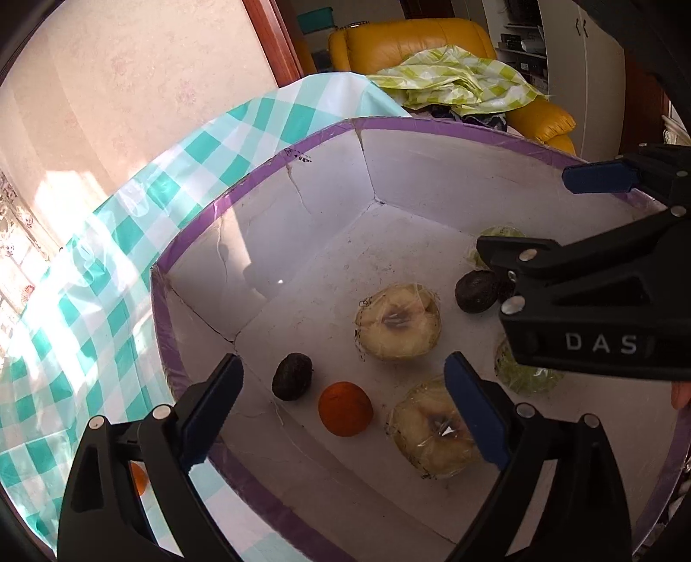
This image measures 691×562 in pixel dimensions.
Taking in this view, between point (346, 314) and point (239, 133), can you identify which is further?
point (239, 133)

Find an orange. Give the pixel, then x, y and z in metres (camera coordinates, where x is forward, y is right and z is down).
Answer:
(344, 407), at (0.151, 0.000, 0.076)

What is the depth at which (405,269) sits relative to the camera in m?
0.249

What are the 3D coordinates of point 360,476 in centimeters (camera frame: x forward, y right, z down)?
(14.7, 1.1, 13.1)

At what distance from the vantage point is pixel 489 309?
198mm

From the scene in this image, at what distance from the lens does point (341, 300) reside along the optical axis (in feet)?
0.805

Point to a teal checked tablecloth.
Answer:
[108, 276]

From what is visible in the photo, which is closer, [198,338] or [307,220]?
[198,338]

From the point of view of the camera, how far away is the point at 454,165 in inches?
8.25

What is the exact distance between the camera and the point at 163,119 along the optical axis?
22.33 inches

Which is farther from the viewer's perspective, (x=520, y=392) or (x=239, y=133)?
(x=239, y=133)

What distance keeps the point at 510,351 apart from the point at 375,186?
233mm

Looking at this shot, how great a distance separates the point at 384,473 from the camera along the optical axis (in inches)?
5.71

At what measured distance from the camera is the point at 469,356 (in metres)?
0.181

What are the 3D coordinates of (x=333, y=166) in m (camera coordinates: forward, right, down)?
(0.260, -0.012, -0.123)

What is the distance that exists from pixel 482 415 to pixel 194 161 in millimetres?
547

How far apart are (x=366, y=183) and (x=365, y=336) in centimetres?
19.2

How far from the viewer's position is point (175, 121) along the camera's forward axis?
58.2 centimetres

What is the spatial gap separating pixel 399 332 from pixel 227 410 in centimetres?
12.2

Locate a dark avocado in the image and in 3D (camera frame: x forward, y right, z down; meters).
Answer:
(293,376), at (0.182, -0.037, 0.067)
